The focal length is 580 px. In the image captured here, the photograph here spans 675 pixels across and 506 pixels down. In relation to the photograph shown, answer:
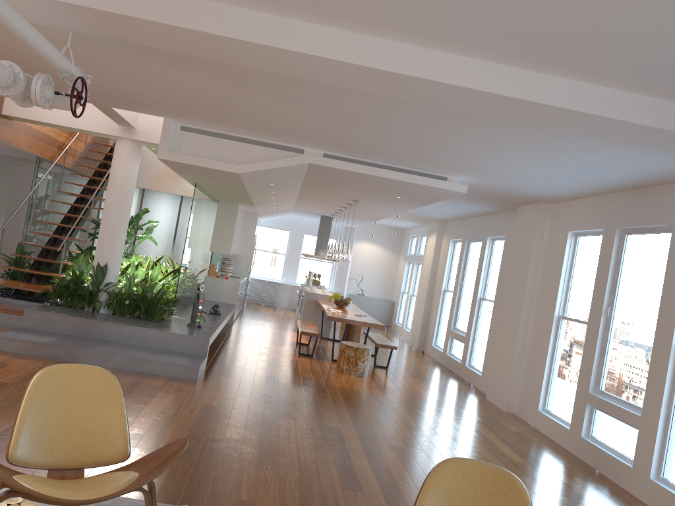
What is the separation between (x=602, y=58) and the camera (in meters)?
3.06

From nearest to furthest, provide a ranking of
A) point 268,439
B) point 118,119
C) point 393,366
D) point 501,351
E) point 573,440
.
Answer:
point 268,439 → point 573,440 → point 118,119 → point 501,351 → point 393,366

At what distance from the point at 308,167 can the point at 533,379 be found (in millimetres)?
3718

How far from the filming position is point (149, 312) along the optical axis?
24.2ft

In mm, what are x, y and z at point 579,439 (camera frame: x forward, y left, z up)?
(5888, -2433, -1876)

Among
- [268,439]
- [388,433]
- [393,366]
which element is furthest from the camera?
[393,366]

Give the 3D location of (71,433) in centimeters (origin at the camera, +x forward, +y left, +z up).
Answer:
(291, 133, -90)

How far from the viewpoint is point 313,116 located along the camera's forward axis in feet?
16.6

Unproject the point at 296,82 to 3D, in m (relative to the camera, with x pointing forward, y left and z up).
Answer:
(4.12, 0.29, 1.21)

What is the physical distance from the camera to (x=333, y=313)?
9.18 meters

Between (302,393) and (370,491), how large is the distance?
2569mm

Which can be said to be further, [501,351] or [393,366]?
[393,366]

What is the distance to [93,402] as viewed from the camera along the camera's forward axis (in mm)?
3021

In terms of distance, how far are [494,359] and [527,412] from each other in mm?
1079

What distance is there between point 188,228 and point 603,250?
5319mm

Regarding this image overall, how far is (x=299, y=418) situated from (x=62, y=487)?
10.3 ft

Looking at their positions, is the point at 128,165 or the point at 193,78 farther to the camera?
the point at 128,165

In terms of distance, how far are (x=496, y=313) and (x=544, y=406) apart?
2.00 meters

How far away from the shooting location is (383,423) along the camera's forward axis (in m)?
5.81

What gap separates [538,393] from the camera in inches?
271

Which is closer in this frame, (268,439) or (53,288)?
(268,439)

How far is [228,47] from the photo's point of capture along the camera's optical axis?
3.41 m

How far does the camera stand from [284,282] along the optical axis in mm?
16288
